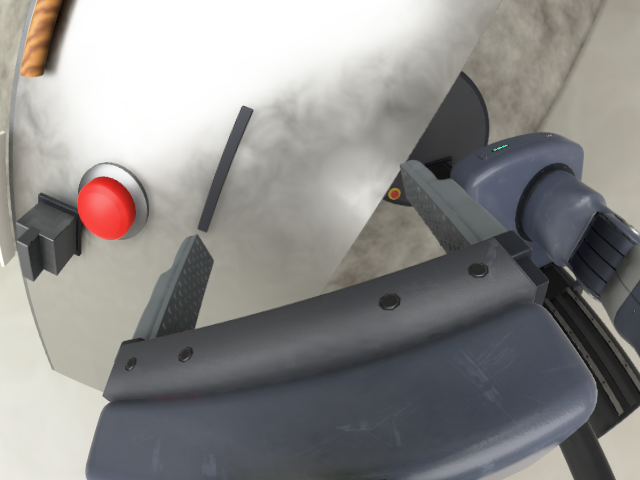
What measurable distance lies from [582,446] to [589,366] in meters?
0.189

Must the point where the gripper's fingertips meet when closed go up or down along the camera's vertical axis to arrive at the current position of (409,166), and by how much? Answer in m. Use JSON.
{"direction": "up", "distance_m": 0.022}

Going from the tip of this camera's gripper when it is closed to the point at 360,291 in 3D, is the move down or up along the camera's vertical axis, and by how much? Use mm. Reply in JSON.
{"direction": "down", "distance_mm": 25}

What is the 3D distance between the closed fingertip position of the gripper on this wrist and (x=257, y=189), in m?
0.239

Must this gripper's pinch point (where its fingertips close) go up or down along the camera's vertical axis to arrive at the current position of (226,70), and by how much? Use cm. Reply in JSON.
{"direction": "up", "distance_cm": 17.7}

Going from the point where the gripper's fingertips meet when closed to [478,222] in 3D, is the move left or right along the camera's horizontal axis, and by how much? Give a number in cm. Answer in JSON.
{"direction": "right", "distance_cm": 6.2}

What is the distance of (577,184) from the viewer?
355mm

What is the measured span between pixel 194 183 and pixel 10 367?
1.667 metres

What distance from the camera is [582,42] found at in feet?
3.139

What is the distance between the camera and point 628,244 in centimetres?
24.8

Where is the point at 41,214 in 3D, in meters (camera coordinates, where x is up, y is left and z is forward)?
(0.038, 0.412, 0.315)

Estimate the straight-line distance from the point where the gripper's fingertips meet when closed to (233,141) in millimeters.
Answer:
226

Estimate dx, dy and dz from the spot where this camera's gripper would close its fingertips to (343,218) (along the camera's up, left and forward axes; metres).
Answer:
(0.016, -0.043, 0.259)

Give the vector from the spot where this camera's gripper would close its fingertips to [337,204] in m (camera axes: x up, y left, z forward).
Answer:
(0.034, -0.034, 0.246)

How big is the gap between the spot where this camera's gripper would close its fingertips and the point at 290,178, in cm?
23.0

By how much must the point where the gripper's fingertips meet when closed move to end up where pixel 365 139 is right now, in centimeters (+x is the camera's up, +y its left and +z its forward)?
(11.0, -6.6, 19.9)

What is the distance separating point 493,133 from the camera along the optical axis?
4.141ft

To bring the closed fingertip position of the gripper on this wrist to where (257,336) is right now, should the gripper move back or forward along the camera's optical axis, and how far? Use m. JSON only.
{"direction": "back", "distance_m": 0.090}

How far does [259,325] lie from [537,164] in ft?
1.704

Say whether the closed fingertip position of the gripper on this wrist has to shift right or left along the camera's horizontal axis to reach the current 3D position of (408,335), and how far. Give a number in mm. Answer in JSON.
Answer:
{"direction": "right", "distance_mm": 27}
